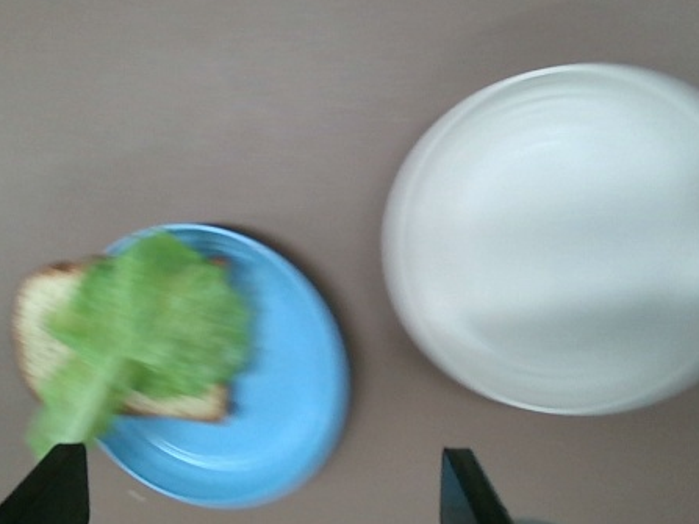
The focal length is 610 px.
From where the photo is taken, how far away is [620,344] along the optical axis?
36.4 centimetres

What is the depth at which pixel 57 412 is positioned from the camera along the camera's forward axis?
367 mm

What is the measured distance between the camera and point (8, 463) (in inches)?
18.77

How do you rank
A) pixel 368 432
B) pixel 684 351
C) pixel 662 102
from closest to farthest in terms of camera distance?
pixel 662 102 → pixel 684 351 → pixel 368 432

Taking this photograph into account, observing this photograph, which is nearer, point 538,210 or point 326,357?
point 538,210

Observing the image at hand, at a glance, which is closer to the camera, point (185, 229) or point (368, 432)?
point (185, 229)

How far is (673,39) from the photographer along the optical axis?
1.106 feet

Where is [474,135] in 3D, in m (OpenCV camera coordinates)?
(0.070, -0.072, 0.345)

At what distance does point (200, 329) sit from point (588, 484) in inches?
10.32

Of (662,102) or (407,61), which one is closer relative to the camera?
(662,102)

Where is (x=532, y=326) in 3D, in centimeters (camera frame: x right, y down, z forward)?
(10.9, 3.8, 37.2)

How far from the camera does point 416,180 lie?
1.147 ft

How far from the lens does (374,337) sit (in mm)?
398

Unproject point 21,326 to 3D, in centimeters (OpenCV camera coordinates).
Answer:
(-21.9, 4.3, 38.9)

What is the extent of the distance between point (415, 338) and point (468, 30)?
191mm

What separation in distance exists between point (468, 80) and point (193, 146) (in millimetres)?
182

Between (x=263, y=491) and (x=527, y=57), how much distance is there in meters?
0.324

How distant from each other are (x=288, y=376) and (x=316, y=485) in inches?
3.32

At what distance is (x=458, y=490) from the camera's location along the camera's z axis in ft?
0.431

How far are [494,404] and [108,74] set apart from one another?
337 mm

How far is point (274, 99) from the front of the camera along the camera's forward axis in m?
0.382

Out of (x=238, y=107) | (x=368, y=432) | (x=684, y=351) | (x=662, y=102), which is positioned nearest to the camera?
(x=662, y=102)

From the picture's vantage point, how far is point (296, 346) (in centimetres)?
40.0
